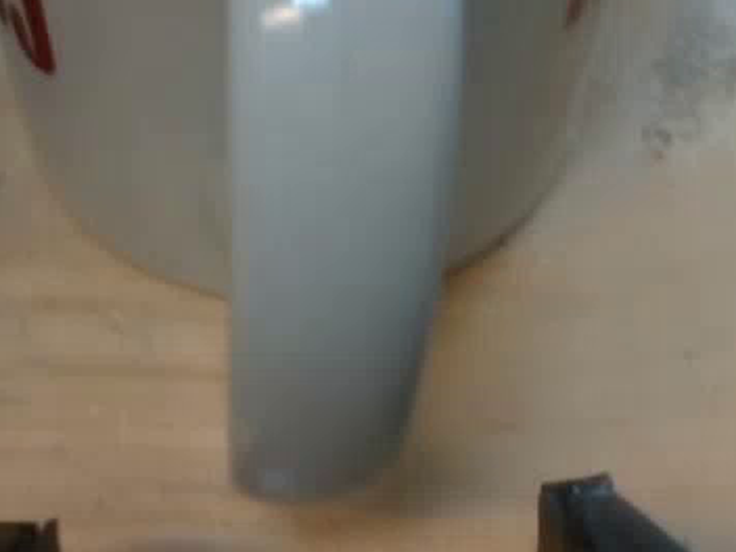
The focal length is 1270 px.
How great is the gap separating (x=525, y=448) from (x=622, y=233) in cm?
3.8

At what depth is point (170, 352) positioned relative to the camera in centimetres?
16.4

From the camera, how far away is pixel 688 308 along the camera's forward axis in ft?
0.56

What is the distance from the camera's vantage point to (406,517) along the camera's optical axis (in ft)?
0.50

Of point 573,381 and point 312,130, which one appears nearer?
point 312,130

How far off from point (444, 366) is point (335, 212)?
0.249ft

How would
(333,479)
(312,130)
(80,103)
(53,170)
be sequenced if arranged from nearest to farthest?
1. (312,130)
2. (333,479)
3. (80,103)
4. (53,170)

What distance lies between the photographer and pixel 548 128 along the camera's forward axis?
165 mm

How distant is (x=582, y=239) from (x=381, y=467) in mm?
74

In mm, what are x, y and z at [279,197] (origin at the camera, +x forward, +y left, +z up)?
(92, 6, 6)

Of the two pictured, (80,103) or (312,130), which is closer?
(312,130)

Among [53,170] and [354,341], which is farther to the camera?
[53,170]

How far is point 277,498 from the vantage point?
0.12 m

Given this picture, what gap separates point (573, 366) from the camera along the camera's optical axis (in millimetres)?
166

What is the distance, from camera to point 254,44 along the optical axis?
90 millimetres

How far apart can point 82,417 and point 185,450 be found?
1.4 cm

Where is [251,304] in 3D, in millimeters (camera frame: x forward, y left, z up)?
(97, 9, -2)

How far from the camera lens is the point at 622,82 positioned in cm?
19.7

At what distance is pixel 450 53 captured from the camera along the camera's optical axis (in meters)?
0.09

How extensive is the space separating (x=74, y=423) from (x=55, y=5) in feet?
0.17

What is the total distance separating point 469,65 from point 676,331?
54 mm

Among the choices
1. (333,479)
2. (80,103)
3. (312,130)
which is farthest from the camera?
(80,103)

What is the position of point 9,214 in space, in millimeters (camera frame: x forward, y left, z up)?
(176, 50, 9)
